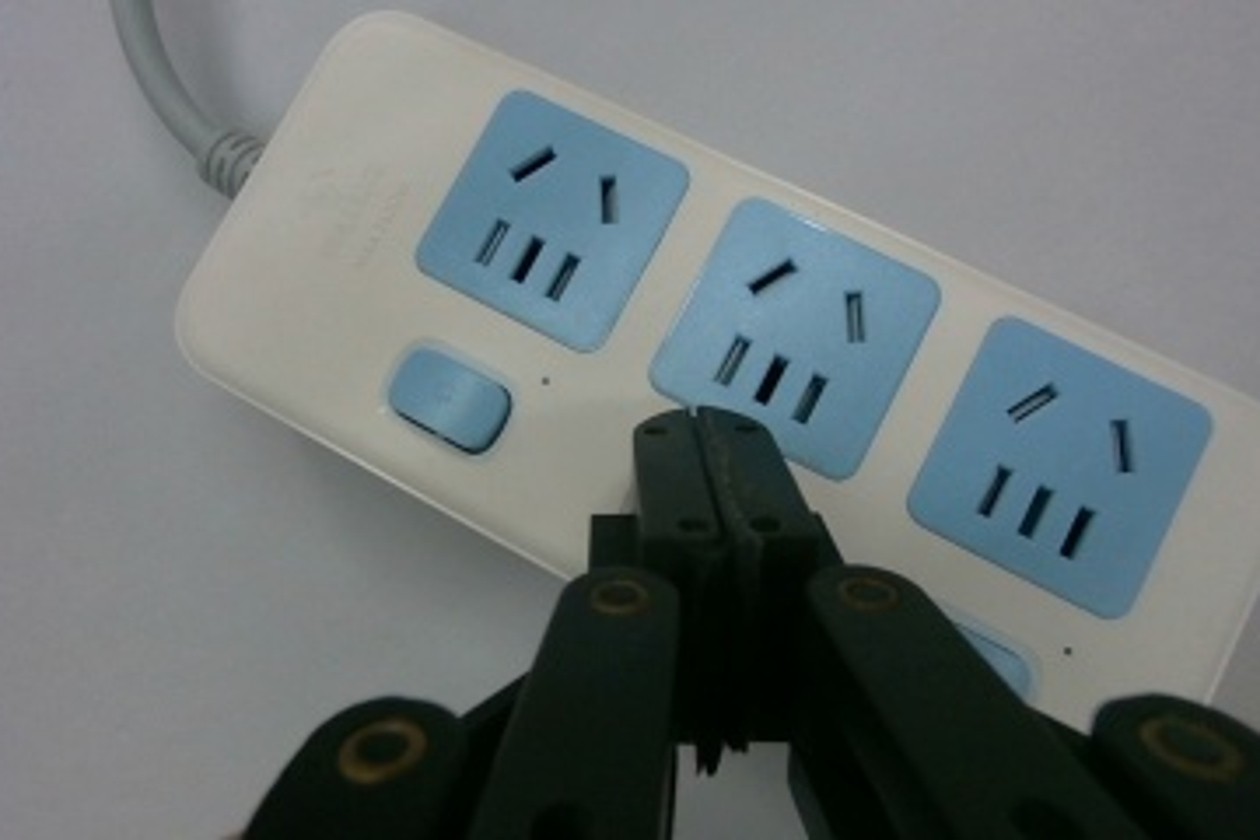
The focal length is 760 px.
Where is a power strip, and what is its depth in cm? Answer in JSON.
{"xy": [502, 271], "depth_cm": 11.9}
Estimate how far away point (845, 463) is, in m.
0.11
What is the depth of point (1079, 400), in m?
0.11
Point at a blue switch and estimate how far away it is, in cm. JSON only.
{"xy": [446, 393], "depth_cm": 11.6}
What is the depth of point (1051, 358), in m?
0.11
